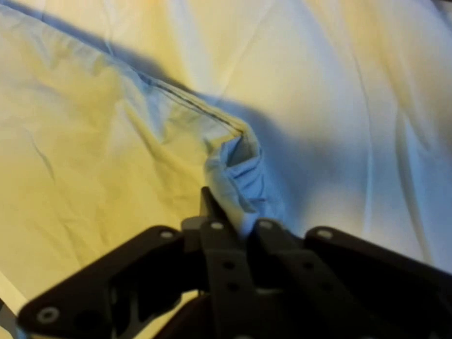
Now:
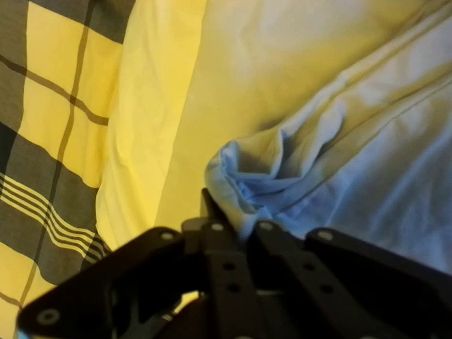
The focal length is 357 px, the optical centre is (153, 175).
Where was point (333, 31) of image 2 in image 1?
[9, 83]
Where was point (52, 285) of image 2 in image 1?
out of view
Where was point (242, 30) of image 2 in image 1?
out of view
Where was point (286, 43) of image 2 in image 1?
out of view
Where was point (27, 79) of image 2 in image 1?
out of view
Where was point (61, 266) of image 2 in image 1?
out of view
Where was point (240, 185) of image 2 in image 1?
moved
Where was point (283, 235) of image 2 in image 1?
on the gripper
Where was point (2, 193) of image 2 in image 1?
out of view
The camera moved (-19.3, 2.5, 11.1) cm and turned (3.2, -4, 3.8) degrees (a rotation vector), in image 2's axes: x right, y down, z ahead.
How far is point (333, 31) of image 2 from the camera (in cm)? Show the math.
Same point in image 1: (9, 83)
Lens distortion: small
With the camera's turn undone = (9, 83) rotated by (-3.2, 4, -3.8) degrees = (34, 115)
Parallax in x = 34 - 333 = -299 px
Pixels from centre = 34 - 153 = -119 px
Depth = (focal length × move right - pixels from centre × move ahead) / parallax = (357 × (-19.3) - (-119) × 11.1) / (-299) = (-6890.1 - (-1320.9)) / (-299) = -5569.2 / (-299) = 18.6 cm
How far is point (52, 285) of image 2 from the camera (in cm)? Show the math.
Same point in image 1: out of view, so can't triangulate
Depth ≈ 47.3 cm
